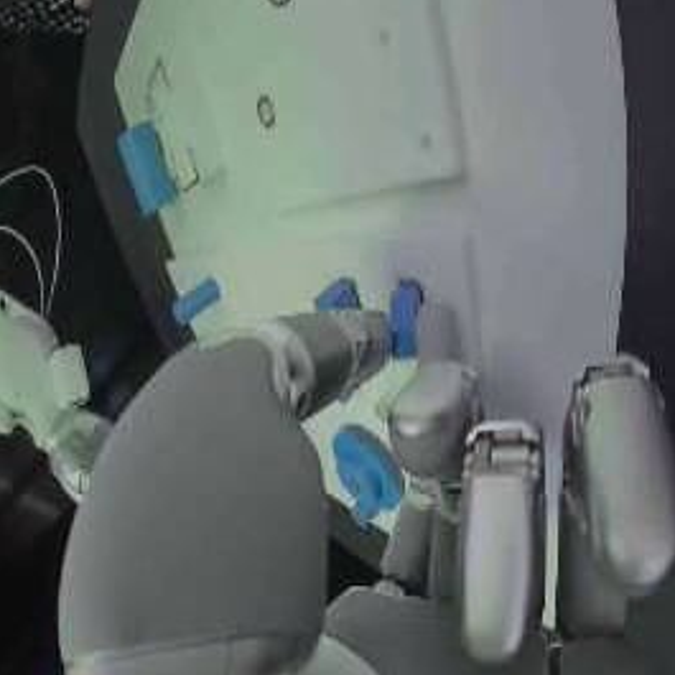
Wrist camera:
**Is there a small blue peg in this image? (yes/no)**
Yes.

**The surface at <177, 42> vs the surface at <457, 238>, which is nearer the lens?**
The surface at <457, 238>.

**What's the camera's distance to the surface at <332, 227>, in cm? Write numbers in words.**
Sixteen centimetres.

